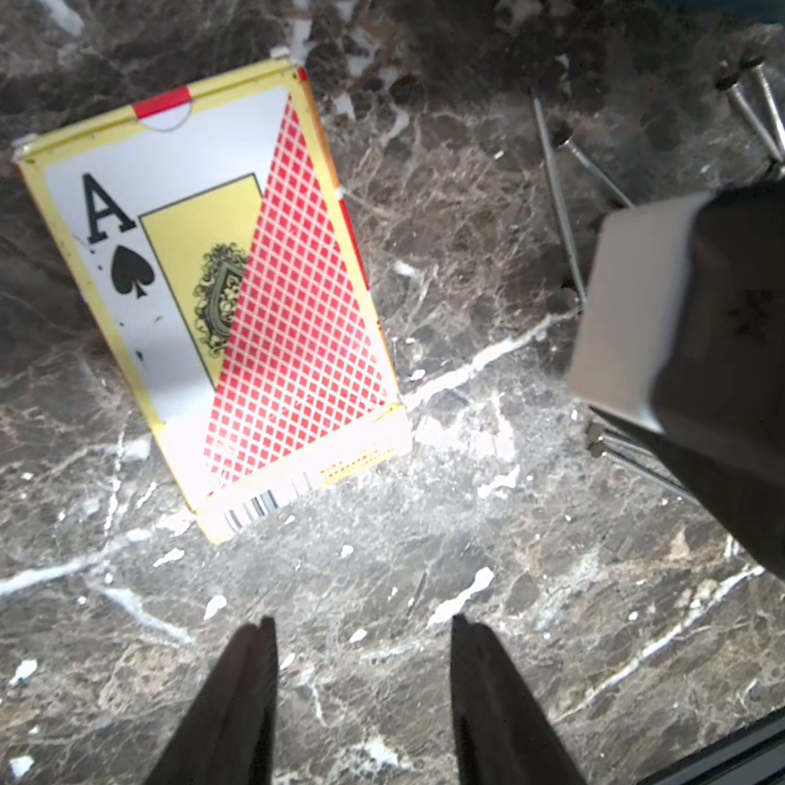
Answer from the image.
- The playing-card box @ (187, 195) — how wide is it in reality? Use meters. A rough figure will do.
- 0.06m.
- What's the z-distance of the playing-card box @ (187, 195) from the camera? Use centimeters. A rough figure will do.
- 12cm.
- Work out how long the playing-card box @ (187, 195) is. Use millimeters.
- 102mm.
